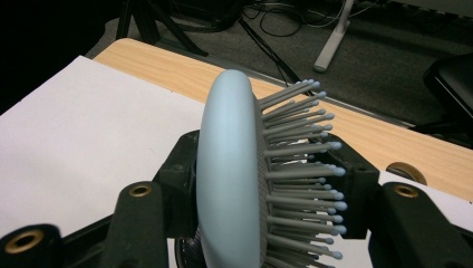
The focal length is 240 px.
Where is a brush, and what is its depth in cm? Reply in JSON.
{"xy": [270, 206], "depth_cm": 8.1}
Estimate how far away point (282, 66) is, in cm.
132.2
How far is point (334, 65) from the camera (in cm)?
134.7
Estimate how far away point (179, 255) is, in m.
0.161
